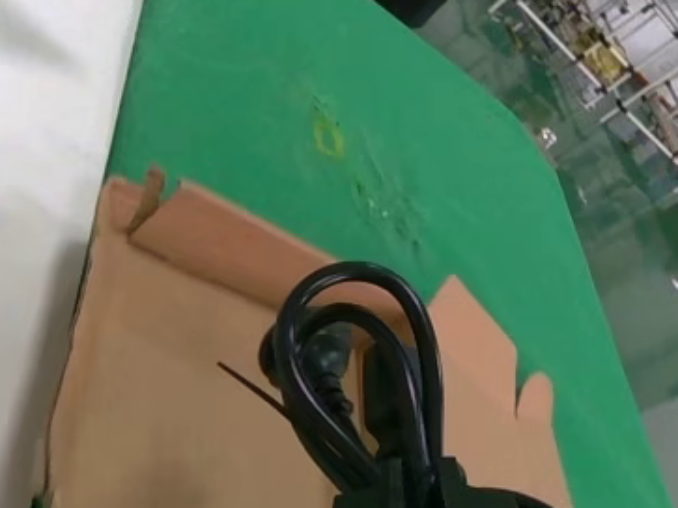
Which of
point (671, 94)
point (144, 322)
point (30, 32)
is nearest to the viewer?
point (144, 322)

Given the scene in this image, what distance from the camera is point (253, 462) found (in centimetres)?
38.3

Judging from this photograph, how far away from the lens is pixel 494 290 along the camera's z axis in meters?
0.67

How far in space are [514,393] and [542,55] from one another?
172.34 inches

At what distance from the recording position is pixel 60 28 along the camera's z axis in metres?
0.46

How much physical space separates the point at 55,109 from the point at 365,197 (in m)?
0.26

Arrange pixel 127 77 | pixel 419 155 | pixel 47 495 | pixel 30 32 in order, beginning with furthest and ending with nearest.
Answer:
pixel 419 155, pixel 127 77, pixel 30 32, pixel 47 495

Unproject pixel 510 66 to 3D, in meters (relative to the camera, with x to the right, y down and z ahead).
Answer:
(0.966, -1.055, 4.028)

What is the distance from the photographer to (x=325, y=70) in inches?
26.03

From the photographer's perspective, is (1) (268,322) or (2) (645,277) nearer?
(1) (268,322)

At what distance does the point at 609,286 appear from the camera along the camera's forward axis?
3306 mm

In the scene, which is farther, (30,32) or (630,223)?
(630,223)

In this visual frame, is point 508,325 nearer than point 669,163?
Yes

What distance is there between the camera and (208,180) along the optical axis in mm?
472

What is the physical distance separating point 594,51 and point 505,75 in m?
0.98

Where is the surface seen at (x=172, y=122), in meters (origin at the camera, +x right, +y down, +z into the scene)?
(-0.108, -0.086, 0.478)

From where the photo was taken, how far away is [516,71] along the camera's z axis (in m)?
4.04

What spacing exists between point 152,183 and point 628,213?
13.471ft

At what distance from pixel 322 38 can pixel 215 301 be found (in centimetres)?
36.0

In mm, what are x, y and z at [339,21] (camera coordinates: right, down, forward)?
(0, -237, 736)

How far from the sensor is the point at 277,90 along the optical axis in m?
0.59

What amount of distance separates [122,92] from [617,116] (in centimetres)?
496.6

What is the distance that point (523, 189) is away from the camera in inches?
33.26
